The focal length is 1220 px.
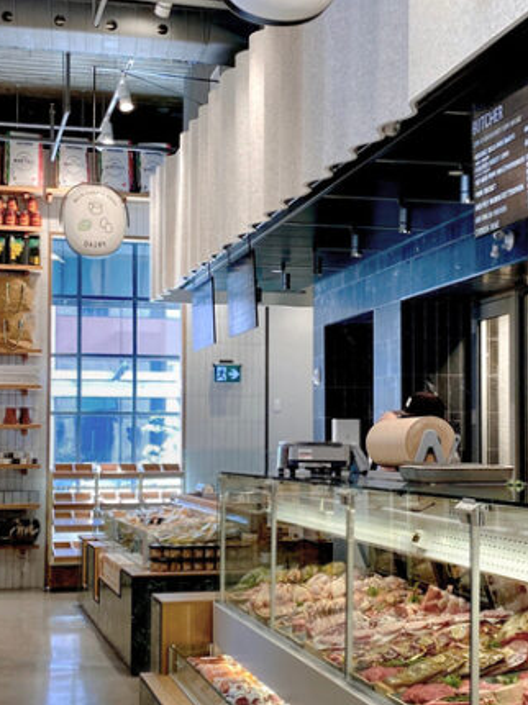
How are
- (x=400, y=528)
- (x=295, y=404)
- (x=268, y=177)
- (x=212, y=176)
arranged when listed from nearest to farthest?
1. (x=400, y=528)
2. (x=268, y=177)
3. (x=212, y=176)
4. (x=295, y=404)

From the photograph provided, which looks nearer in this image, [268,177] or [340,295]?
[268,177]

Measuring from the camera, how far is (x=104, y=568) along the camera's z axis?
955 centimetres

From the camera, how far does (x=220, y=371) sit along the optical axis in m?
14.3

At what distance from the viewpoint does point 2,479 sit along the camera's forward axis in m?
13.7

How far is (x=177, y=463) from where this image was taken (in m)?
14.5

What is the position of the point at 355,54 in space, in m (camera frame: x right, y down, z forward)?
(0.42, -1.35, 5.62)

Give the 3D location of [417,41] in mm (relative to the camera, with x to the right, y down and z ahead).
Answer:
(600, -1207, 4792)

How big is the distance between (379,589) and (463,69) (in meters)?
1.97

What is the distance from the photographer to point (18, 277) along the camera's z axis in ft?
45.2

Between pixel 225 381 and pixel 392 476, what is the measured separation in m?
9.74

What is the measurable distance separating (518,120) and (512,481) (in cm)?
131

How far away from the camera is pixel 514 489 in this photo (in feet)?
13.9

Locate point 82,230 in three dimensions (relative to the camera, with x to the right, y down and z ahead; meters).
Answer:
(-1.40, -0.94, 9.67)

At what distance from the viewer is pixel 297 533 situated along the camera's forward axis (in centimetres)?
484

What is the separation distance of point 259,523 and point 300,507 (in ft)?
2.39

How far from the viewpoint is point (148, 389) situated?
14451 mm

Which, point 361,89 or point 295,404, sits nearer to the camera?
point 361,89

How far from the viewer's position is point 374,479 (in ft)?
14.7

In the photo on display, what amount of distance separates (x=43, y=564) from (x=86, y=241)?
5056 mm

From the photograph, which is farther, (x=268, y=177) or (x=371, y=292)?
(x=371, y=292)

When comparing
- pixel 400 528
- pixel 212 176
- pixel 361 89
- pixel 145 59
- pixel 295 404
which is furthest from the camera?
pixel 295 404

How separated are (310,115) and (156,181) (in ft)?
17.7
